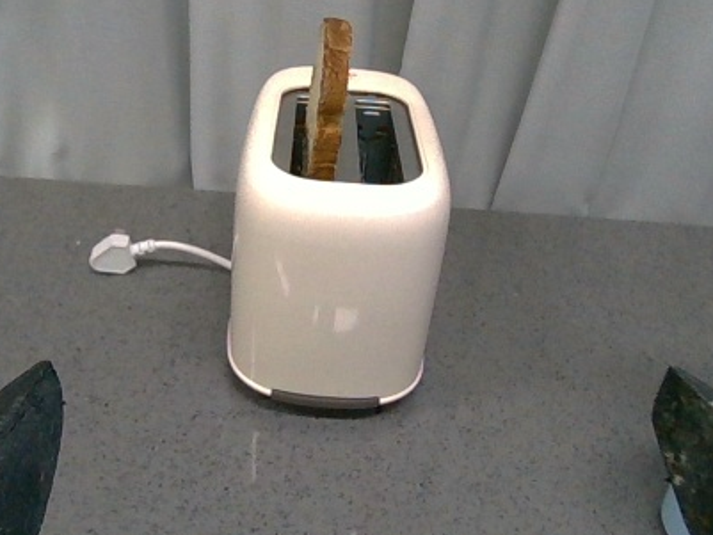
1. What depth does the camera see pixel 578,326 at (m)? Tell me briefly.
0.594 m, roughly.
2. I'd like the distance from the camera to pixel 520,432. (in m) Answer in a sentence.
It's 0.486 m away.
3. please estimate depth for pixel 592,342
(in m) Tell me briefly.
Around 0.578 m.
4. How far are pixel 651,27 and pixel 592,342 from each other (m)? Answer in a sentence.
I get 0.287 m.
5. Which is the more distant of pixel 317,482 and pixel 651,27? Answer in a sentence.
Pixel 651,27 lies farther out.
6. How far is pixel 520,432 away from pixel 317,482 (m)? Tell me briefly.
0.144 m or so.
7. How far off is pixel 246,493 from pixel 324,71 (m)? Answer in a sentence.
I'd say 0.248 m.
